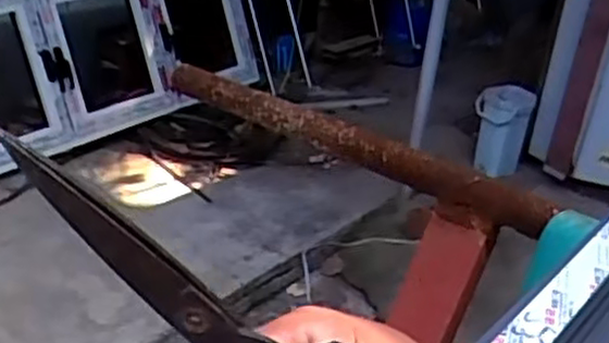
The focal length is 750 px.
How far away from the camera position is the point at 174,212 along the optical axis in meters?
2.85

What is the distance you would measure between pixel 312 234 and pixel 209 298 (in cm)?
247.9

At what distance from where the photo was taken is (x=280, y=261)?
2.56 m

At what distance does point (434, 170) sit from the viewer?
0.96m

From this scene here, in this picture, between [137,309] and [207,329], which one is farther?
[137,309]

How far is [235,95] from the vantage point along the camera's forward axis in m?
1.16

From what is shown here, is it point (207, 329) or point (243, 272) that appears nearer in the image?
point (207, 329)

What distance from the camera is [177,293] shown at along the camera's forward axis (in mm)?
300

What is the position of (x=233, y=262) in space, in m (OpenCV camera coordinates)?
(-0.229, 0.298, 2.498)

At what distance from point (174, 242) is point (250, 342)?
2.45 m

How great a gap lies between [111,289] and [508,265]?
1.57 meters

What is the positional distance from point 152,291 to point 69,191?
5.1 cm

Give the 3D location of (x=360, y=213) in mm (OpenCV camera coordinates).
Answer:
(219, 165, 2929)

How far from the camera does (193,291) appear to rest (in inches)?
11.78

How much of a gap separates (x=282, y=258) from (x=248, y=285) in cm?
18.5

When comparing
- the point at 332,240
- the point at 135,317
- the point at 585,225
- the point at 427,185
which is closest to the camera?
the point at 585,225

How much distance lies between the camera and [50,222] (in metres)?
2.38

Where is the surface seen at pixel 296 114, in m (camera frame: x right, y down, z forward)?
(-0.011, -0.080, 1.074)

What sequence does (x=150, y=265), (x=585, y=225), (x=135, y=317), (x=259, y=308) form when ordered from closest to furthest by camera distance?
(x=150, y=265) → (x=585, y=225) → (x=135, y=317) → (x=259, y=308)

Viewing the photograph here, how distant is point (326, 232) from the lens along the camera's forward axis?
2.80 m

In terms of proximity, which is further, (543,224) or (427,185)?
(427,185)

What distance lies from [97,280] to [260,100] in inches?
53.59

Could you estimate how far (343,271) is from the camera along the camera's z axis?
272.4 centimetres
